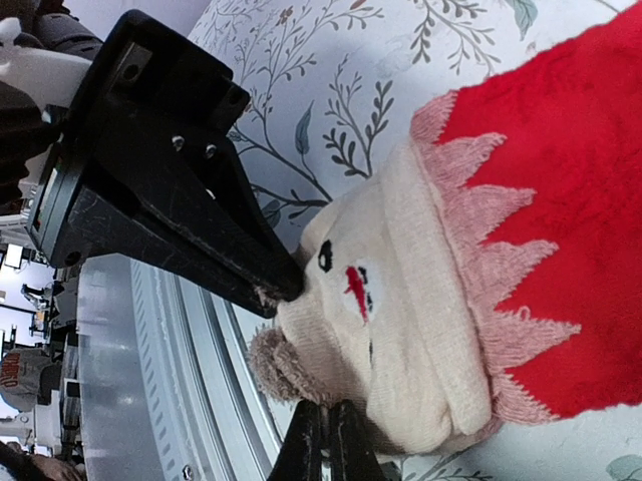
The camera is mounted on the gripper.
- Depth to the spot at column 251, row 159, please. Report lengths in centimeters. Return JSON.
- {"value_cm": 17.7}
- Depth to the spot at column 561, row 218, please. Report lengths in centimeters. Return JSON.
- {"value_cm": 5.8}
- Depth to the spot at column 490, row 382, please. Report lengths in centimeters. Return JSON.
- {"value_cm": 6.0}
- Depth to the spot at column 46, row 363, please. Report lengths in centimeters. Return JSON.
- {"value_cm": 163.6}
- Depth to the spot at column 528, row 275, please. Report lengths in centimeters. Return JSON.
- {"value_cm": 6.0}
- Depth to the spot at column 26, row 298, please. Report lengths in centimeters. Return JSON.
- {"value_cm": 246.3}
